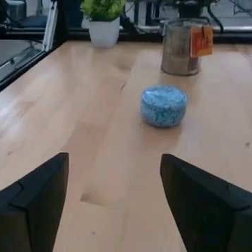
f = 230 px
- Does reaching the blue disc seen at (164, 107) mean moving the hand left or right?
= right
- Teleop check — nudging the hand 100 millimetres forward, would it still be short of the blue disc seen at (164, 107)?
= Yes.
